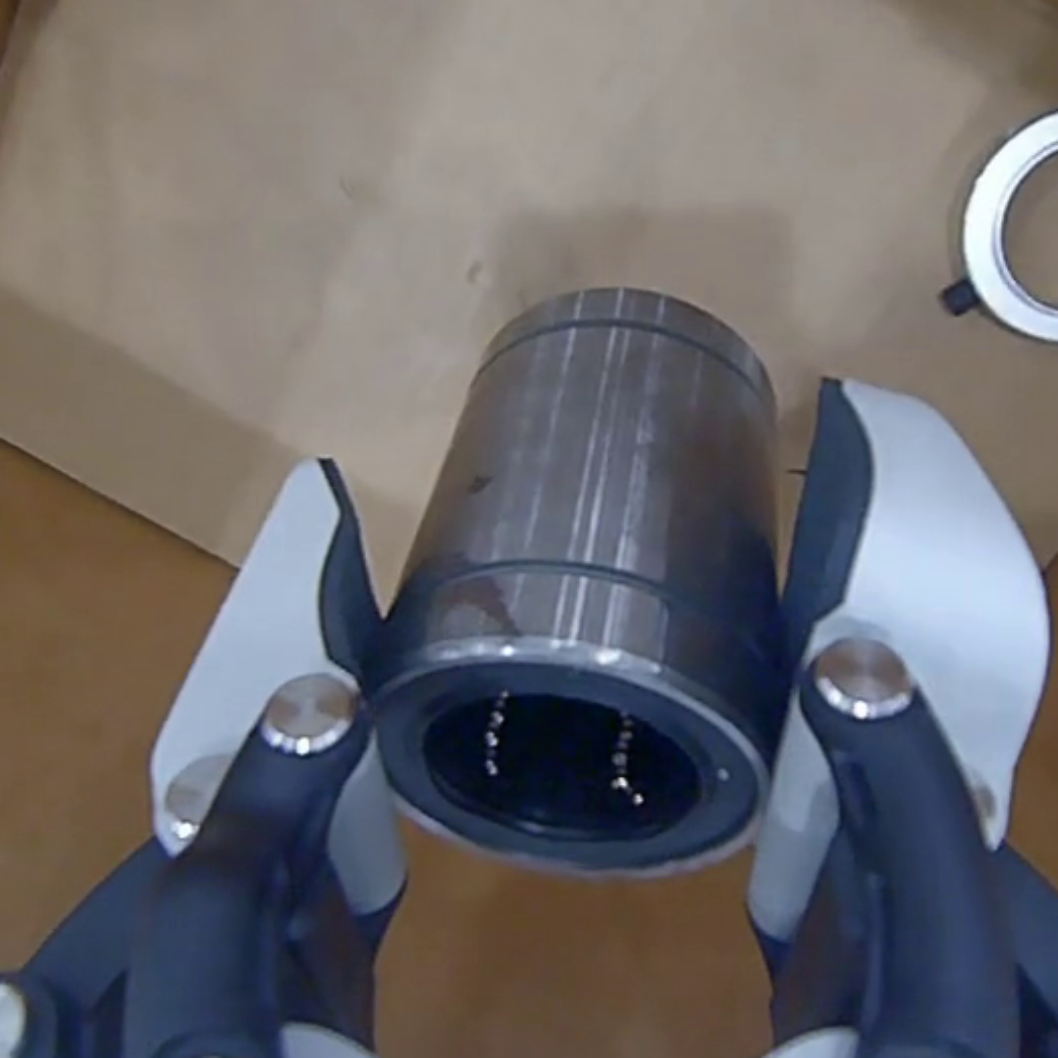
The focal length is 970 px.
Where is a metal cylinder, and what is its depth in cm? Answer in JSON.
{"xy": [582, 677], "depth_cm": 9.8}
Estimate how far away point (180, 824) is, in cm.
8.3
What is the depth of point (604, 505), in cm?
11.0
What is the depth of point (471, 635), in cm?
10.1
